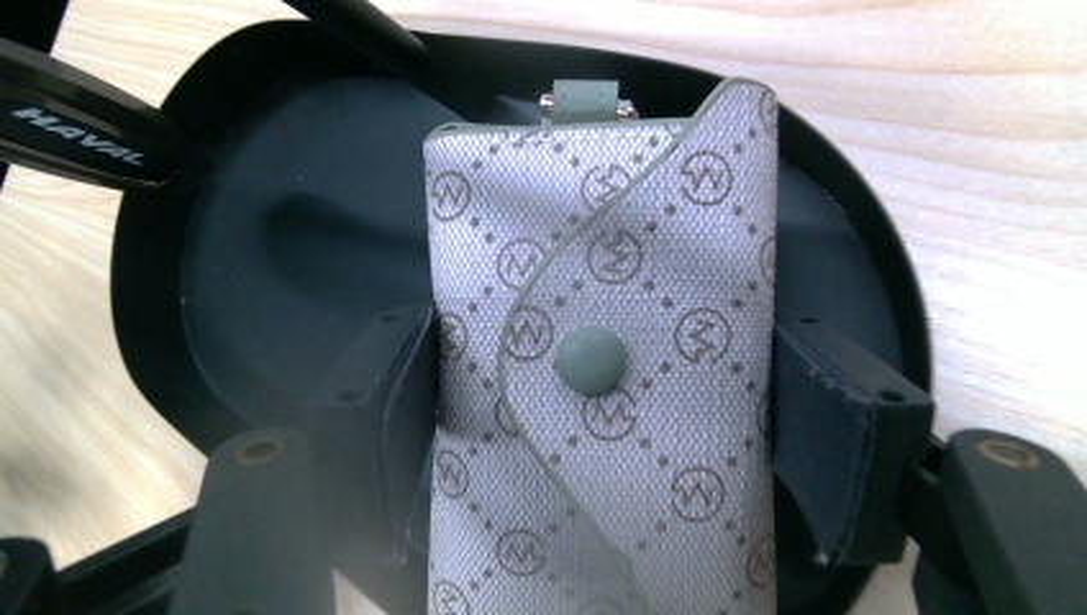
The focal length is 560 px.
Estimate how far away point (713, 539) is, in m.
0.085
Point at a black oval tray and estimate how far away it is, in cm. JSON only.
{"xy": [193, 319], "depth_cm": 24.9}
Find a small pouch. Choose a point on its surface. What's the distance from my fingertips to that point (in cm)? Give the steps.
Where the fingertips would meet: pixel (586, 339), depth: about 11.2 cm
Small pouch: pixel (603, 385), depth: about 8.3 cm
Forward = object depth - fingertip depth = 8.3 - 11.2 = -2.9 cm
Right of the fingertips: about 0.0 cm
Down from the fingertips: about 0.5 cm
Distance = sqrt(forward^2 + right^2 + down^2) = sqrt((-2.9)^2 + 0.0^2 + 0.5^2) = 2.9 cm
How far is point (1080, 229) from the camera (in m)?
0.113
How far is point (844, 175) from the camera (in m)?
0.113
